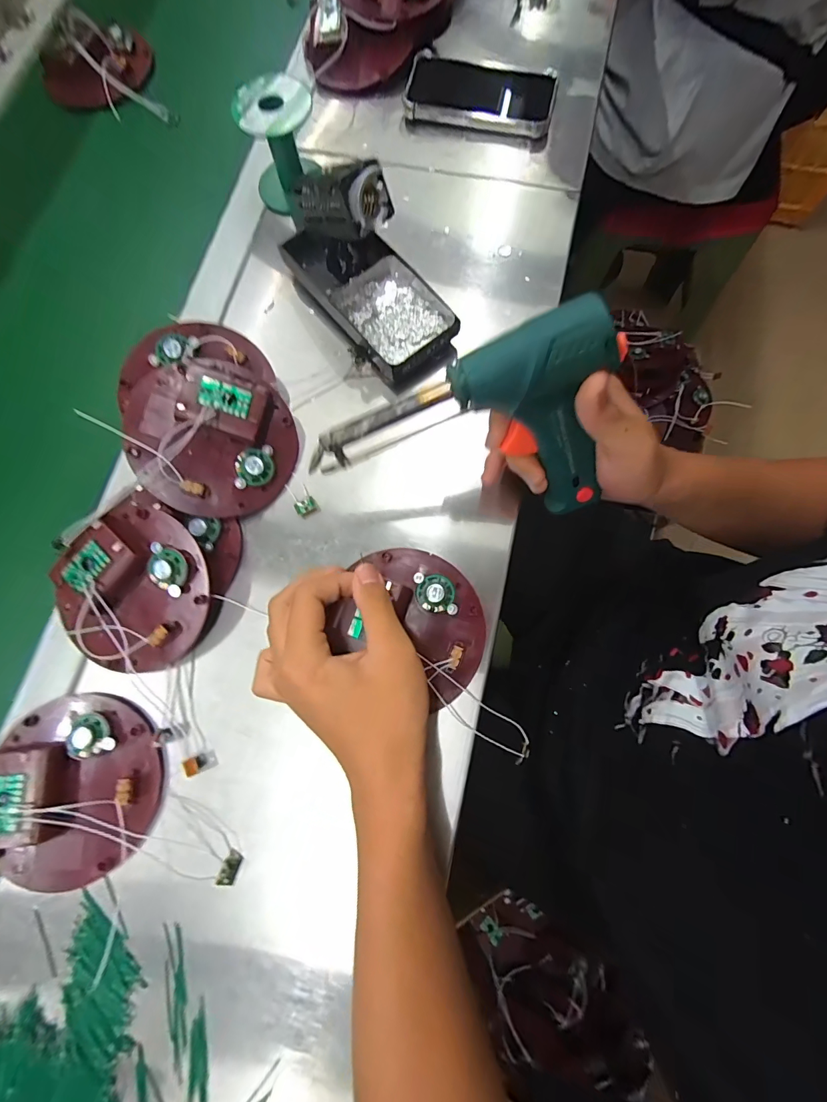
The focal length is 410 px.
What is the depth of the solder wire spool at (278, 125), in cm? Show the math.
Edge pixels: (246, 84), (290, 215)
Physical size ~ 12.7 cm
Apparent size = sqrt((290 - 246)**2 + (215 - 84)**2) = 138 px
Distance = focal length * physical size / apparent size = 410 * 12.7 / 138 = 37.7 cm
